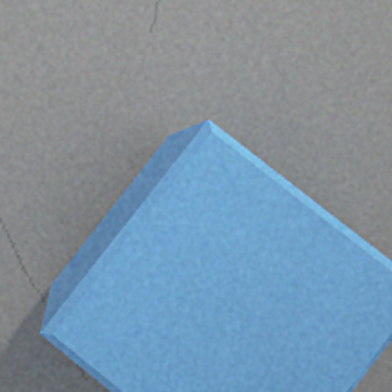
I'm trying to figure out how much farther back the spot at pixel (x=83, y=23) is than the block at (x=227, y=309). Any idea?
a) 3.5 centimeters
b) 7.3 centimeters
a
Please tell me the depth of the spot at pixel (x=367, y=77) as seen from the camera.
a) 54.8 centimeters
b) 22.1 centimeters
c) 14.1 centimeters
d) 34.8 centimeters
c
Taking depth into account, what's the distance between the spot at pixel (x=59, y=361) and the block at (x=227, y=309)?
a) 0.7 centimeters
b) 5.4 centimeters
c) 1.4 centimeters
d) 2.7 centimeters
b
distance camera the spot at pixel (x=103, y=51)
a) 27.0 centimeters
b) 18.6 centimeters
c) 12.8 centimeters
c
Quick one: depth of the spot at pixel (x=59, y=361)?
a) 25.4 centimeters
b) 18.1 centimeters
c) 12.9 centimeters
c
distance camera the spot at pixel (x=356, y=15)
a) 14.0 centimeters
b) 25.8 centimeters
a
